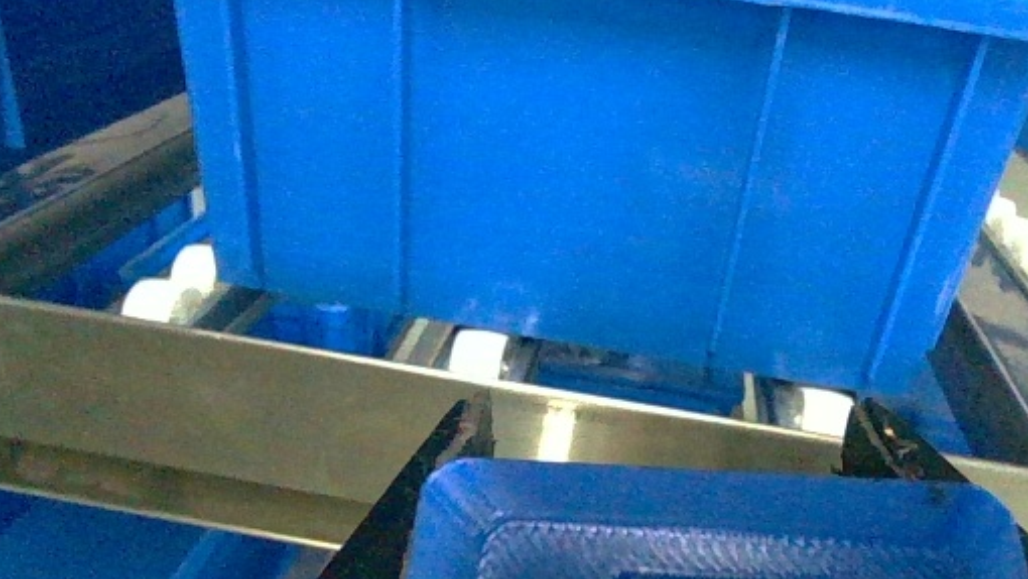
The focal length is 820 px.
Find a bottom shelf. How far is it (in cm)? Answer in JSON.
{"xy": [136, 396], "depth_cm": 29.7}
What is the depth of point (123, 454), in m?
0.317
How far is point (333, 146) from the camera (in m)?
0.311
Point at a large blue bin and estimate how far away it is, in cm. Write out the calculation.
Location: (621, 134)
Opposite edges: (179, 40), (998, 176)
Span in the image = √((998 − 179)² + (176 − 40)²) = 830 px
True span ≈ 29.9 cm
Depth = focal length × true span / span in the image = 820 × 29.9 / 830 = 29.5 cm
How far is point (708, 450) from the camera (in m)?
0.288
